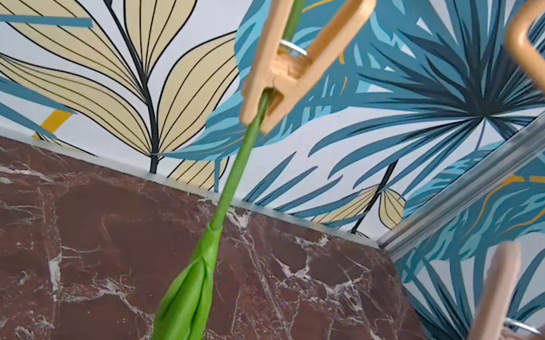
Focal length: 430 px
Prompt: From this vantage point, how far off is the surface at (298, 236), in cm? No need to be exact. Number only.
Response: 72

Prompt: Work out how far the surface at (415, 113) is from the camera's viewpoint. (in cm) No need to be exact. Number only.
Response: 70

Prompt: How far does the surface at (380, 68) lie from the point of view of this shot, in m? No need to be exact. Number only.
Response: 0.62

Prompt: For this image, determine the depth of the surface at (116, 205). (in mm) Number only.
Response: 502

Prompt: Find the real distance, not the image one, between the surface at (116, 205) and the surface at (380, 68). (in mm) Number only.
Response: 381

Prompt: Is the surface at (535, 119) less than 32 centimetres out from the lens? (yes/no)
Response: No

